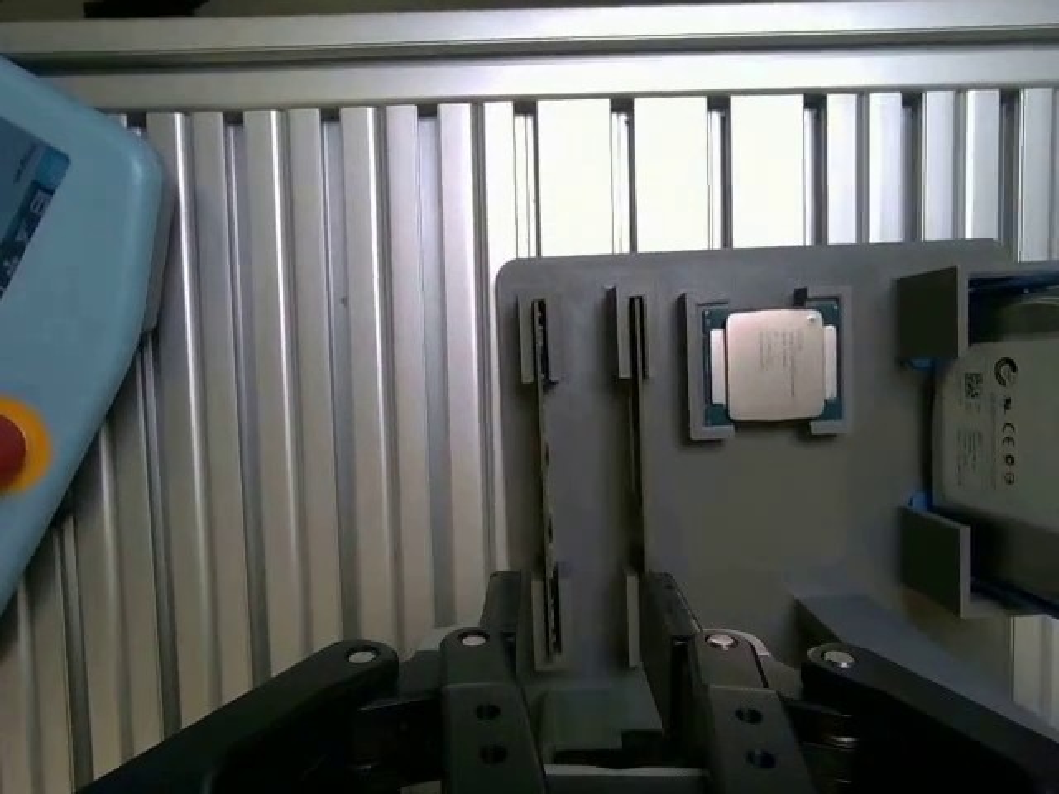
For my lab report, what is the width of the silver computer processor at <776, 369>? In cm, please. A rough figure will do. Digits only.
4
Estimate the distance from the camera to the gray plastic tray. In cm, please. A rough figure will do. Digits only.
27
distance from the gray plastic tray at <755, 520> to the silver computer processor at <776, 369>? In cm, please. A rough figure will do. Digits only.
6
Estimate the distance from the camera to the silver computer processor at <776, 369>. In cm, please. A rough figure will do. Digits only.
25
